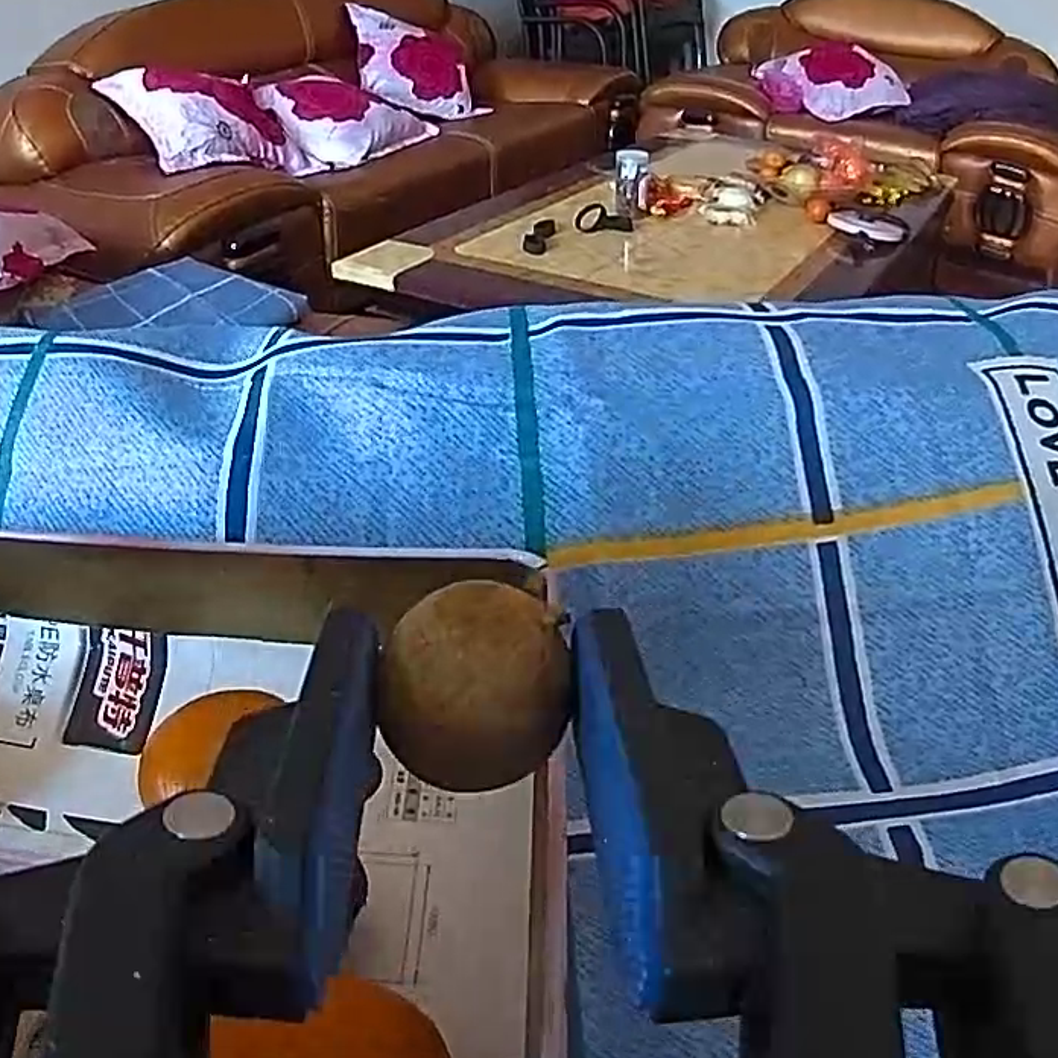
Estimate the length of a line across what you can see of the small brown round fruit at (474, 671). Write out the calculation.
Physical span ≈ 2.8 cm
Edge pixels: (474, 579), (474, 791)
Span in the image = 791 - 579 = 212 px
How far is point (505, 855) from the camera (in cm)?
18.2
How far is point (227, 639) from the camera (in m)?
0.227
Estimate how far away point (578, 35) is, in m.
3.634
